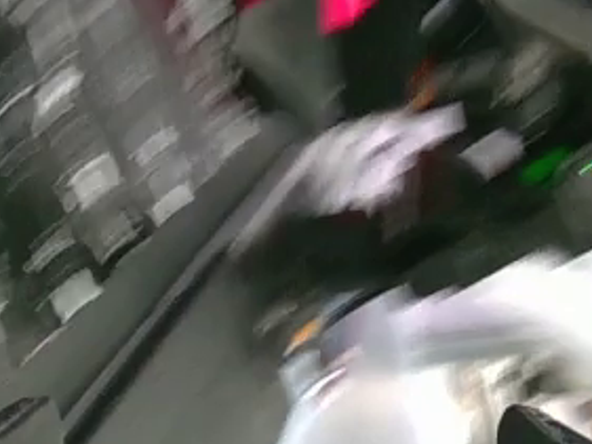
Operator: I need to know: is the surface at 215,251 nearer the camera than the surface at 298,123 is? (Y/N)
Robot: N
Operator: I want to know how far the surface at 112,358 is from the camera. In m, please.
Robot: 0.346 m
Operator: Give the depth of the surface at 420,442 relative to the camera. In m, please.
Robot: 0.841 m
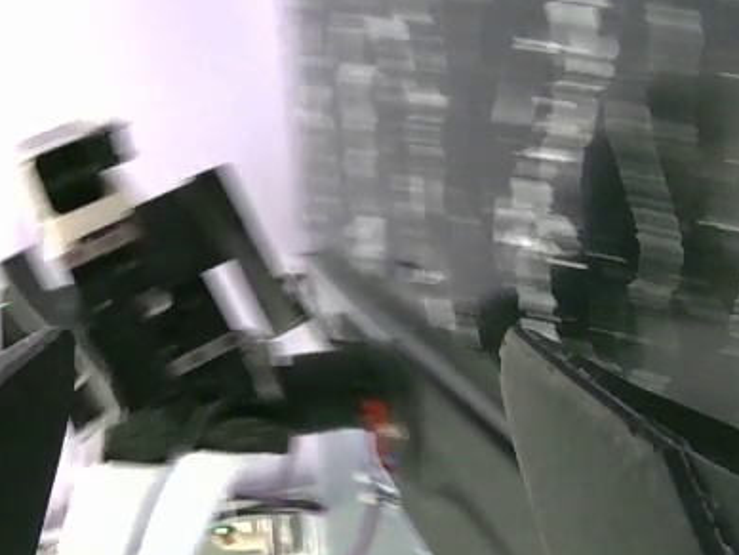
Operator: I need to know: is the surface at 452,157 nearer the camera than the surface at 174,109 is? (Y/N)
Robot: Y
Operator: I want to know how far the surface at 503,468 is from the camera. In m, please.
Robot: 0.380 m
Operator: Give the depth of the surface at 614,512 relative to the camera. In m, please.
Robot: 0.104 m
